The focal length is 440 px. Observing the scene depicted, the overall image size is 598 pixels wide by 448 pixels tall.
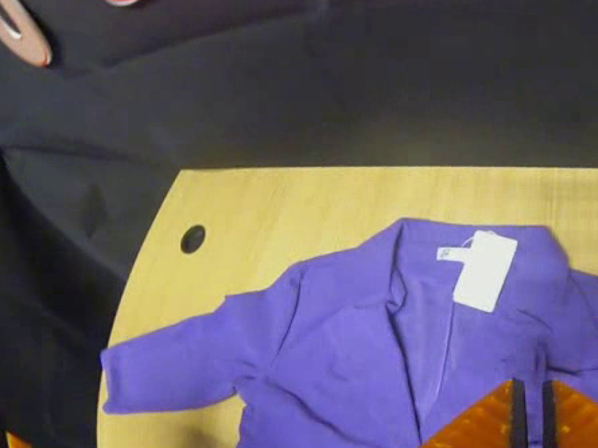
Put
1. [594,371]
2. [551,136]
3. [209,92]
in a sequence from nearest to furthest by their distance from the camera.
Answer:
1. [594,371]
2. [551,136]
3. [209,92]

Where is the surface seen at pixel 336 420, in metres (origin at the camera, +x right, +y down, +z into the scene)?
(0.017, 0.224, 0.406)

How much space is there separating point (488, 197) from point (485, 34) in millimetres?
276

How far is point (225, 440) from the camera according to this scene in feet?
1.592

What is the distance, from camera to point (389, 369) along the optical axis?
40.1cm

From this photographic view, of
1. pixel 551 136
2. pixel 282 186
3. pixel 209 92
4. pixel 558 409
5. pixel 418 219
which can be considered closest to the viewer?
pixel 558 409

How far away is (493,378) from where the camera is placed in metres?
0.342

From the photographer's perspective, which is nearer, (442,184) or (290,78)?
(290,78)

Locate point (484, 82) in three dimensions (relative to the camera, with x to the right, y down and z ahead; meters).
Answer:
(0.132, -0.123, 0.288)

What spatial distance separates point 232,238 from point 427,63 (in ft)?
1.462

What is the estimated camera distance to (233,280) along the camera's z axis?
0.613 meters

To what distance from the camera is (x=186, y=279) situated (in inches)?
26.49

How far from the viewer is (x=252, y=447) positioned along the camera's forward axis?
0.435 meters

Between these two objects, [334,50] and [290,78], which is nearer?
[334,50]

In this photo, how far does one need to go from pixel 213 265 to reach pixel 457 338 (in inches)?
15.36

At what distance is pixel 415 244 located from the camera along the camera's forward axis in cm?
46.5

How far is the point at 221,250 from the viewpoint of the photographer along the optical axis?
657mm

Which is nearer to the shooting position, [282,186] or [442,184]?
[442,184]

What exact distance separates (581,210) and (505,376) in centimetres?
22.5

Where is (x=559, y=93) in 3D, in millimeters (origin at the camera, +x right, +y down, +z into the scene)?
(190, -117, 270)

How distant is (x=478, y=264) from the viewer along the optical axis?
16.29 inches

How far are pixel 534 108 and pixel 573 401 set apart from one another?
0.288 metres

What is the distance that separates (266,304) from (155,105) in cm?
30.0
